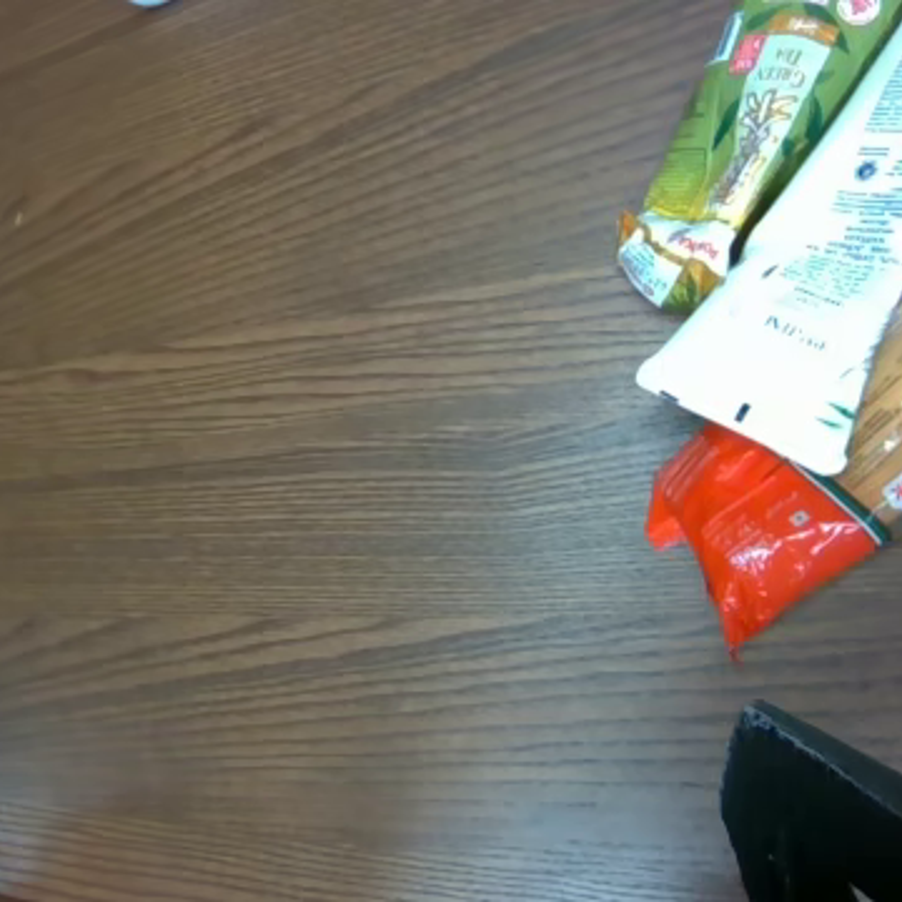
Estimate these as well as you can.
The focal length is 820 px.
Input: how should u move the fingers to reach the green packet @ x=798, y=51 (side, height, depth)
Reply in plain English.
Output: Expressed in the hand's own frame, the displacement to the green packet is 17.2 cm right, 8.1 cm up and 26.7 cm forward.
